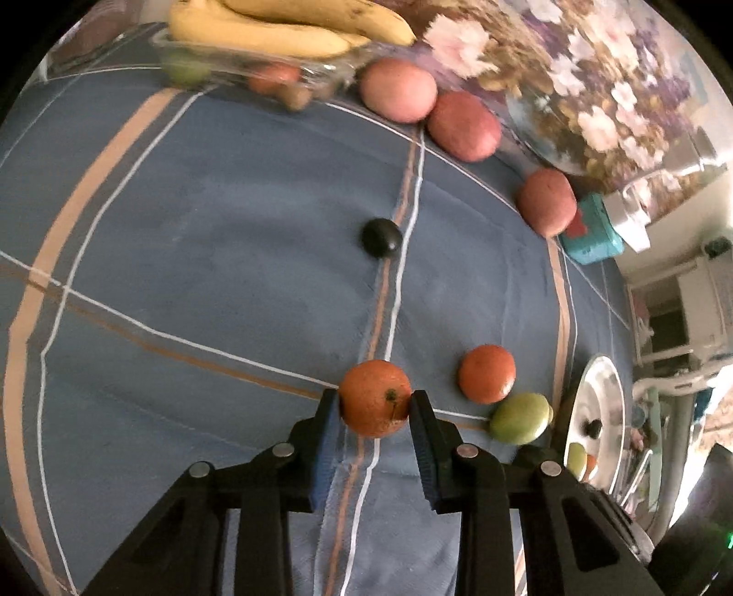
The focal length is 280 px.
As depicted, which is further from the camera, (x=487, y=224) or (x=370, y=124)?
(x=487, y=224)

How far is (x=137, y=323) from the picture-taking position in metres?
0.107

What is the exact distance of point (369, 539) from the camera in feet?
0.437

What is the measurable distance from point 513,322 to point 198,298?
0.231 metres

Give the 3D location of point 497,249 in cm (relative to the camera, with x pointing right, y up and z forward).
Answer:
(11.4, 6.6, 23.0)

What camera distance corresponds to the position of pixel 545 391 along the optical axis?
0.227m

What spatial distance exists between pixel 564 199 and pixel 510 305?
149 millimetres

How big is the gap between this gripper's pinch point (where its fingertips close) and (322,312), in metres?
0.053

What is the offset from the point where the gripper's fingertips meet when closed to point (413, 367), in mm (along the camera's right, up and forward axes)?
(27, 7, 40)

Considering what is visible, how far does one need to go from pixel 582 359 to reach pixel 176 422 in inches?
15.44

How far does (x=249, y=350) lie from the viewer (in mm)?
132

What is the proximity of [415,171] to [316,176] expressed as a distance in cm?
8.8

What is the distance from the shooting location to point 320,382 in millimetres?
144

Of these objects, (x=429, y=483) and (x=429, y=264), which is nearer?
(x=429, y=483)

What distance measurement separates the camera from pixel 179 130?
5.11 inches

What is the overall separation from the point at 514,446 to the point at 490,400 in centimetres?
7.6

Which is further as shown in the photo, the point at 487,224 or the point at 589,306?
the point at 589,306

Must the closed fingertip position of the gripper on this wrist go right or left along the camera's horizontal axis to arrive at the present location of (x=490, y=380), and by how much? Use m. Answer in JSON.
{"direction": "right", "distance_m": 0.074}

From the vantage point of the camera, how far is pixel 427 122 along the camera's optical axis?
0.225 metres

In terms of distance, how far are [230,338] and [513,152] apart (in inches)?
14.58

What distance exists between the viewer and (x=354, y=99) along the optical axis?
0.203m

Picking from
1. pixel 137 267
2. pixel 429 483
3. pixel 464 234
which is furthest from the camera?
pixel 464 234

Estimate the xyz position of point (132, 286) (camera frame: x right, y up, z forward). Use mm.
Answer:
(-125, 19, 108)

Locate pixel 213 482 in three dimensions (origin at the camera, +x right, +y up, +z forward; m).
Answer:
(-0.046, -0.048, 0.064)

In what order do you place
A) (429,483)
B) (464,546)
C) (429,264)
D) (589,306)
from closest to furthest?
(464,546) < (429,483) < (429,264) < (589,306)

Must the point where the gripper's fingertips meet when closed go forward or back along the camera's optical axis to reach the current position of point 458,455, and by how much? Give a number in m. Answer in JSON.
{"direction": "back", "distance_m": 0.053}

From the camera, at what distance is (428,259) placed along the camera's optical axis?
0.631ft
